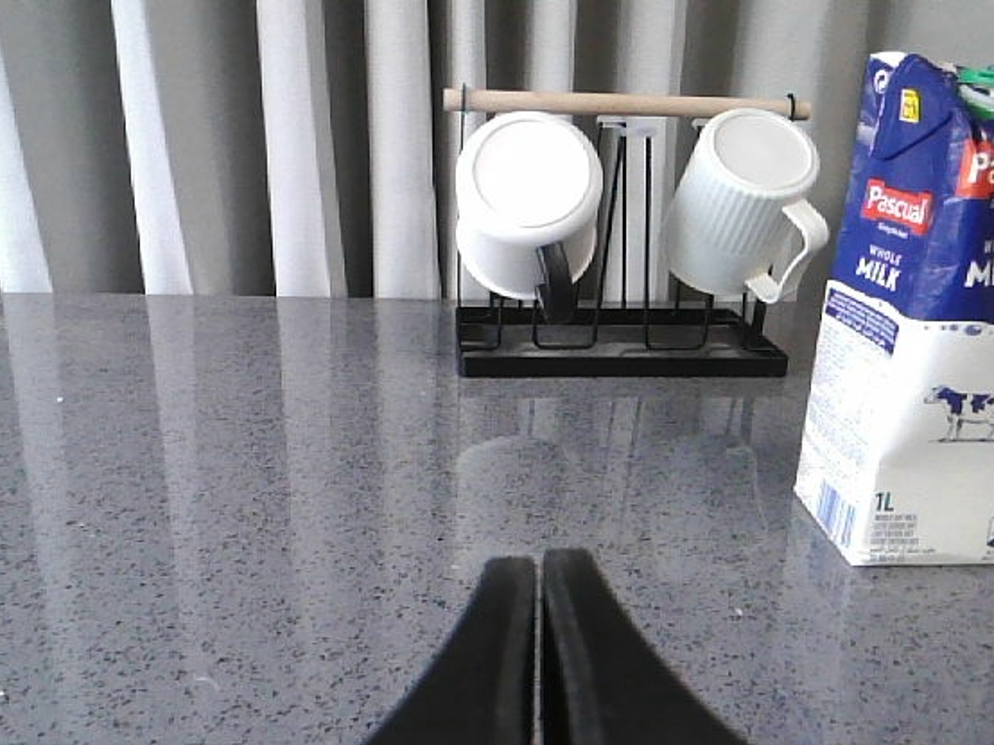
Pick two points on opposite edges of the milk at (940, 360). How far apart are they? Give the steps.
Real span ≈ 19.4 cm
Opposite edges: (907, 564), (990, 65)
Apparent span = √((990 - 907)² + (564 - 65)²) = 506 px
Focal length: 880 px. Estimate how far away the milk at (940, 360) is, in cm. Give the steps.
Depth = focal length · real span / apparent span = 880 · 19.4 / 506 = 33.7 cm
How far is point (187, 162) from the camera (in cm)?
70.8
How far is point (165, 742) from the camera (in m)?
0.263
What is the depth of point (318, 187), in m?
0.721
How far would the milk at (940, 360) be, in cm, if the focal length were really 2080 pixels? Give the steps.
Depth = focal length · real span / apparent span = 2080 · 19.4 / 506 = 79.7 cm
